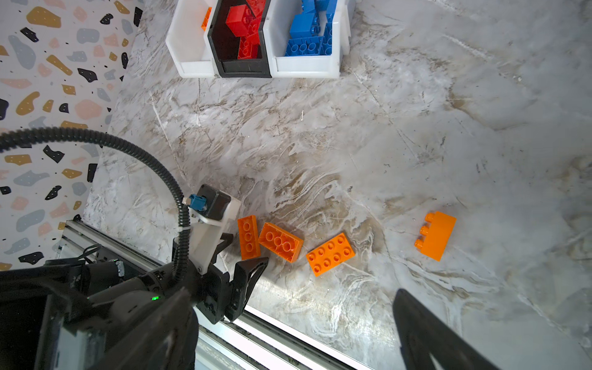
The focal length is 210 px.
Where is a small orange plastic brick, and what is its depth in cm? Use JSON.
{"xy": [436, 234], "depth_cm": 22.6}
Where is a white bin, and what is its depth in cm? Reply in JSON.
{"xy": [305, 66], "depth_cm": 32.5}
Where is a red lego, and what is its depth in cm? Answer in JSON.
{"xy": [239, 18], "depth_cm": 37.5}
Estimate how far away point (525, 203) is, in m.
0.225
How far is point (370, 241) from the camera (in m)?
0.279
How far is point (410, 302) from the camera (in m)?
0.082
